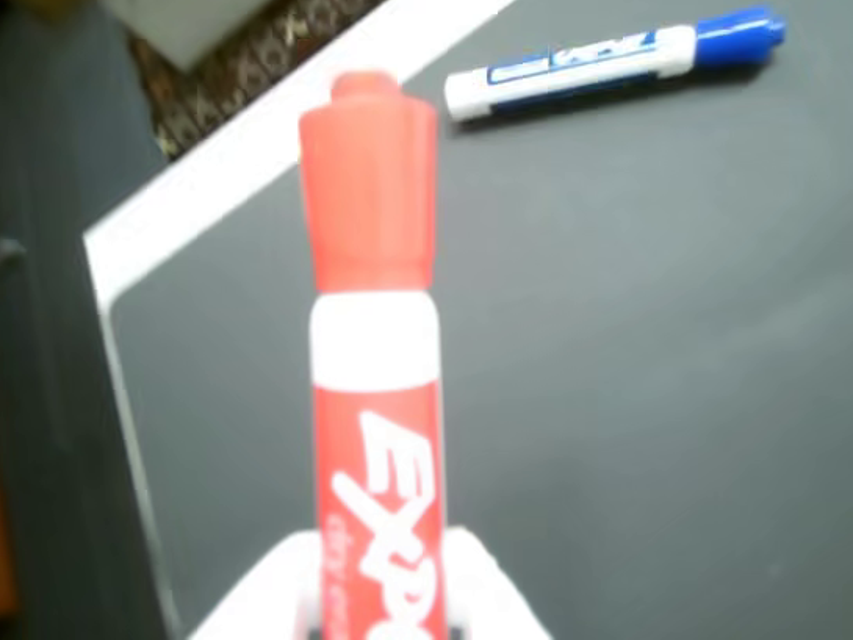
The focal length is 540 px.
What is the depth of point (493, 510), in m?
0.21
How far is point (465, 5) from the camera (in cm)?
25.9
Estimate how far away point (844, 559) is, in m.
0.16
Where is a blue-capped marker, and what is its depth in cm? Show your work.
Location: (612, 47)
Edges: (610, 40), (619, 84)
Size in pixels = sqrt((619 - 610)**2 + (84 - 40)**2) = 45 px
Actual size ~ 1.8 cm
Distance from the camera = focal length * actual size / size in pixels = 540 * 1.8 / 45 = 21.6 cm
